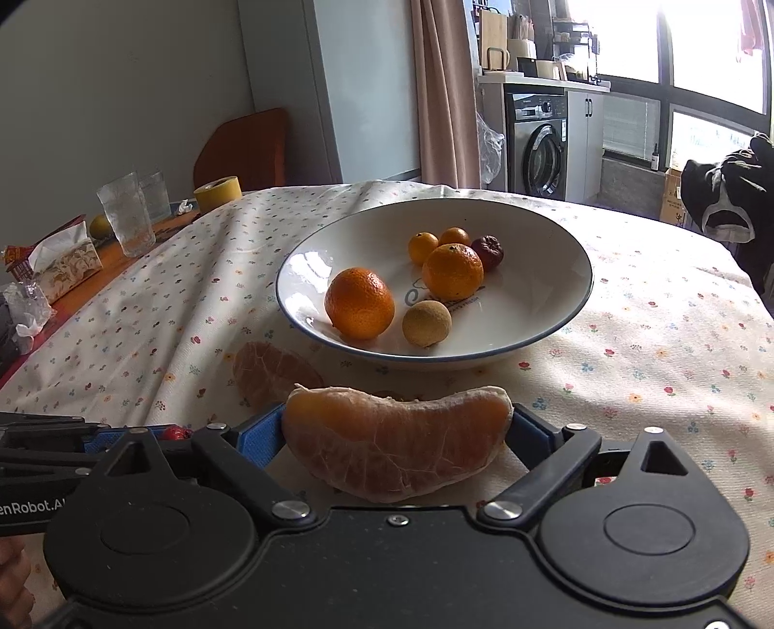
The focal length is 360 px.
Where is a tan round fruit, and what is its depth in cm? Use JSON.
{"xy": [427, 323], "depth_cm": 19.5}
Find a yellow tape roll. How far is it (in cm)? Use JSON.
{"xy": [216, 192], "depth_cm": 50.2}
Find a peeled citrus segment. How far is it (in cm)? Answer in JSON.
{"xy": [396, 448], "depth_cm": 10.9}
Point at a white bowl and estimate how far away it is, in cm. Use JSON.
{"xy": [531, 300], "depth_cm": 22.3}
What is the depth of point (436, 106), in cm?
105.6
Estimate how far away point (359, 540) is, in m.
0.050
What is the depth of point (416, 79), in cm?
100.3
